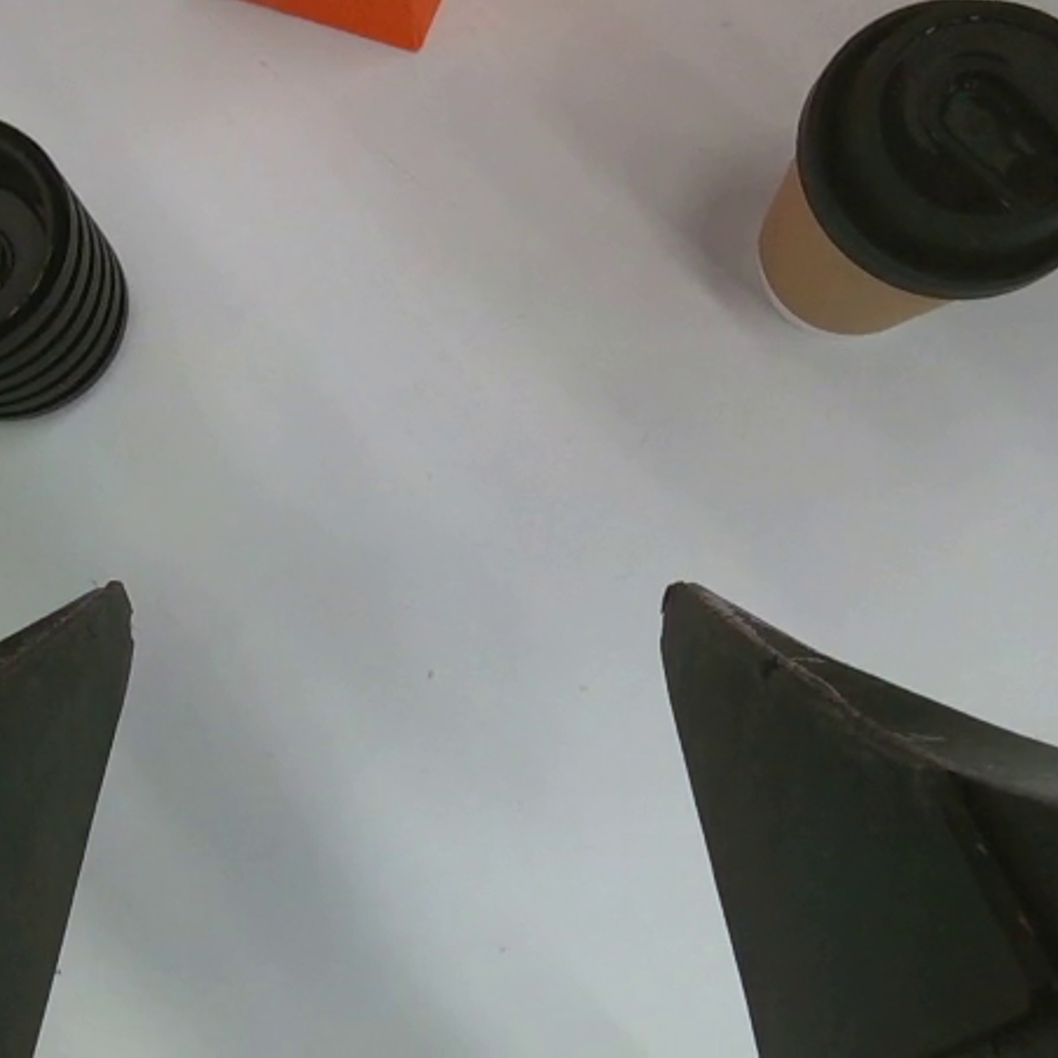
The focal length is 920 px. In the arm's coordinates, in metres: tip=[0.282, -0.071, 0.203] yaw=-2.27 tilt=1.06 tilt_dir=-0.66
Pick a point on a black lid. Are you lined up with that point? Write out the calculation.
Black lid: at (965, 143)
Spot straight below the gripper: (443, 642)
Offset right in the picture ≈ 0.150 m
Offset up in the picture ≈ 0.130 m
Picture right, in the arm's axes = (cos(yaw), sin(yaw)) = (cos(-2.27), sin(-2.27)) = (-0.644, -0.765)
Picture up, in the arm's axes = (-sin(yaw), cos(yaw)) = (0.765, -0.644)
Move = offset right * picture right + offset up * picture up = 0.150 * (-0.644, -0.765) + 0.130 * (0.765, -0.644) = (0.003, -0.198) m
New position = tip + move = (0.282, -0.071) + (0.003, -0.198) = (0.285, -0.269) m
Distance to move = sqrt(0.003^2 + (-0.198)^2) = 0.198 m
Lined up (within 0.02 m)? 0.198 >= 0.02, so no
